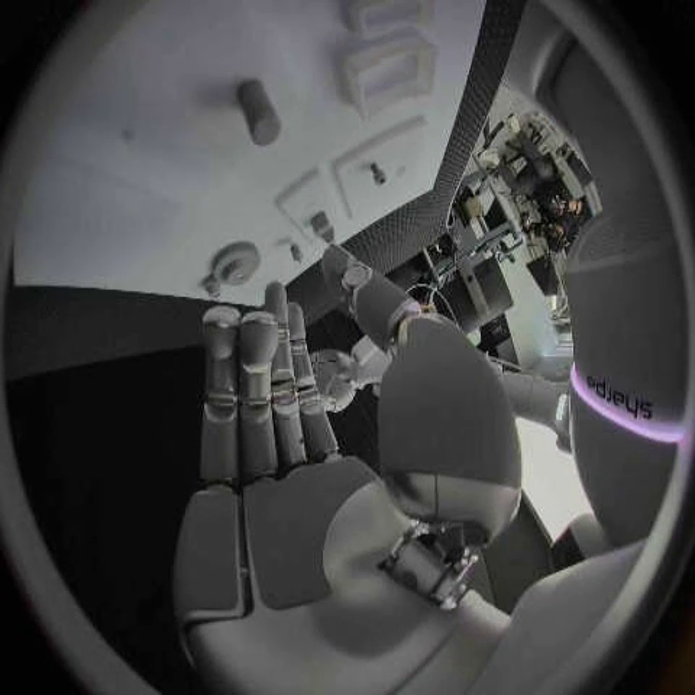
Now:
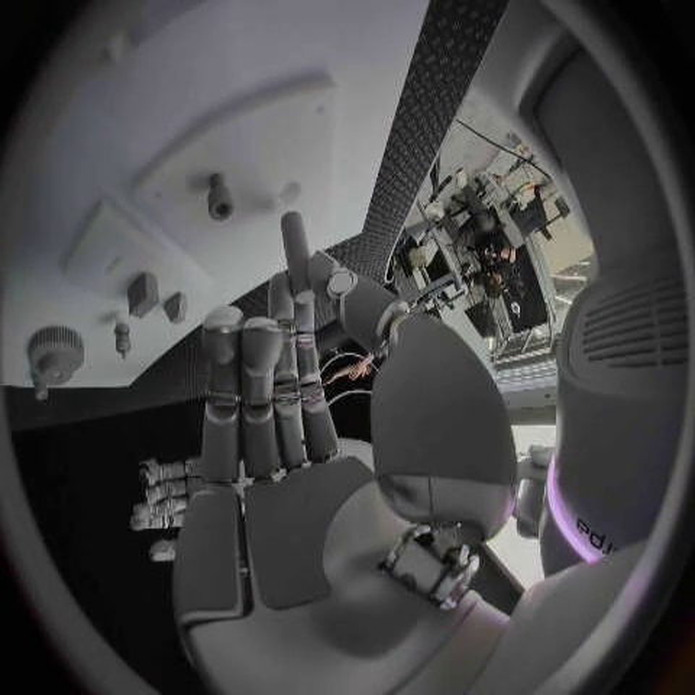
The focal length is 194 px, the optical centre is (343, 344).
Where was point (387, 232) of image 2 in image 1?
[448, 188]
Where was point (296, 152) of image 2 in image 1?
[407, 152]
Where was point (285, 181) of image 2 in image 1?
[400, 166]
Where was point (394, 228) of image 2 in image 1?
[453, 184]
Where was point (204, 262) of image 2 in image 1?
[349, 208]
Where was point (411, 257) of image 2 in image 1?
[468, 206]
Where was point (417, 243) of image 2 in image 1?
[473, 193]
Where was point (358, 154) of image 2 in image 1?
[434, 148]
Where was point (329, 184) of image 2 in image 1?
[418, 165]
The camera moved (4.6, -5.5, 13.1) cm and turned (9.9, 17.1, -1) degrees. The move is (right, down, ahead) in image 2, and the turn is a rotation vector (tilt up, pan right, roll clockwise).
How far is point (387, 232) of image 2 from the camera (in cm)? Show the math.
Match in image 1: (448, 188)
Lens distortion: too large to triangulate
Estimated depth ≈ 26.7 cm
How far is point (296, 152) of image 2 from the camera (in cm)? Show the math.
Match in image 1: (407, 152)
Lens distortion: too large to triangulate
Estimated depth ≈ 9.2 cm
